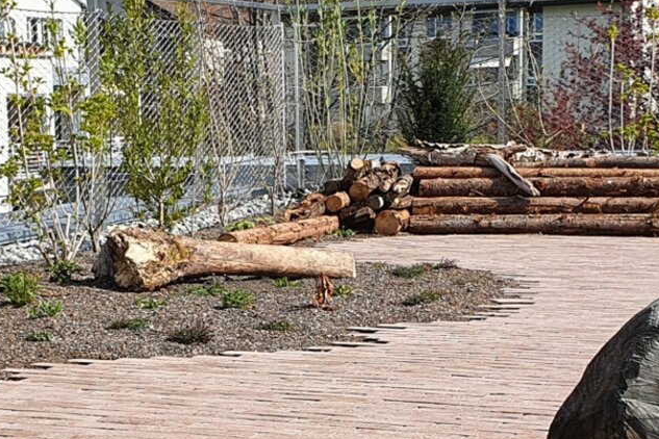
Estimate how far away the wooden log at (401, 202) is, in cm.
1496.9
